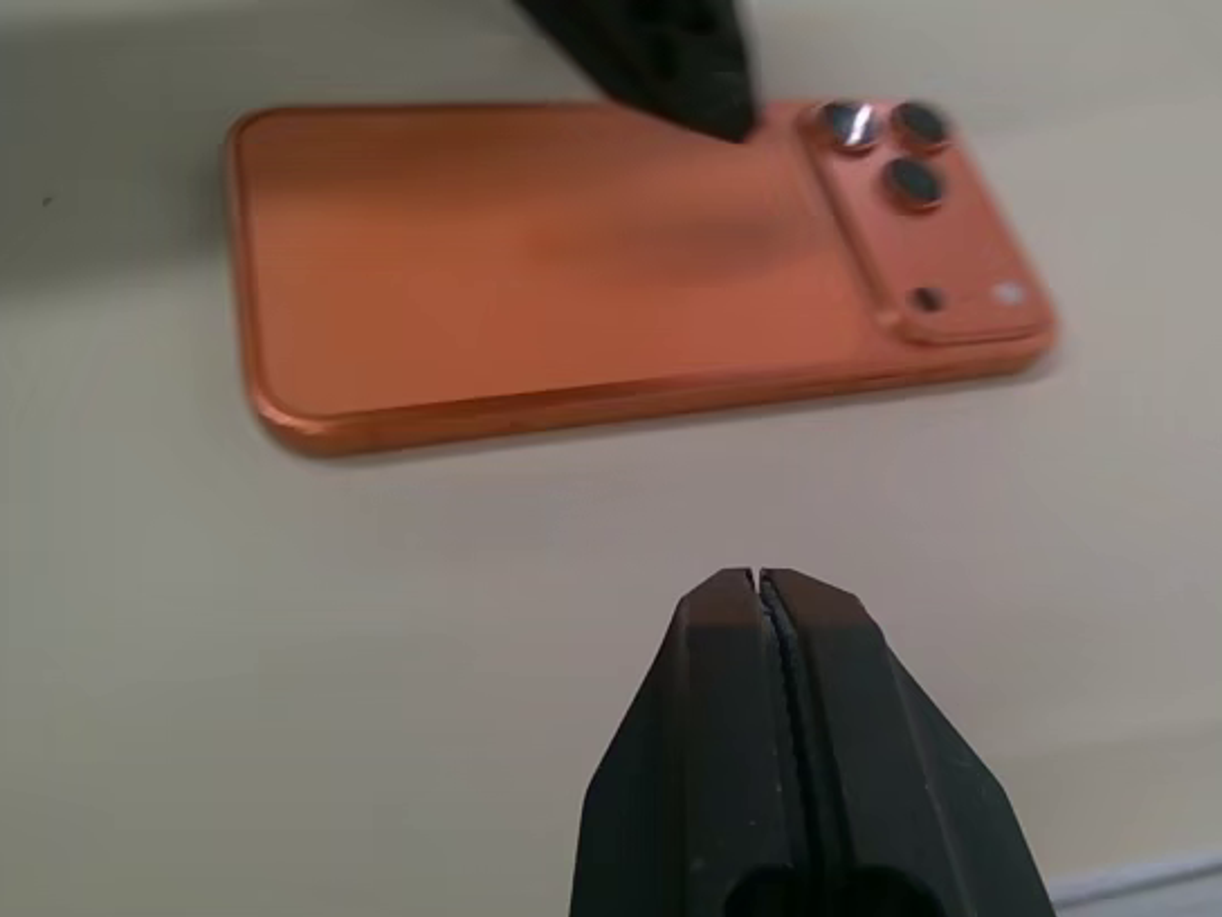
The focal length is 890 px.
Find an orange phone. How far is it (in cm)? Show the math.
Position in the image: (856, 230)
Edge pixels: (236, 288), (1004, 218)
Apparent size = √((1004 − 236)² + (288 − 218)²) = 771 px
Real size ≈ 18.7 cm
Distance from the camera = focal length × real size / apparent size = 890 × 18.7 / 771 = 21.6 cm
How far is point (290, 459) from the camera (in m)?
0.170
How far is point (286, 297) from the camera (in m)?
0.179
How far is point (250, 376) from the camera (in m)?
0.171
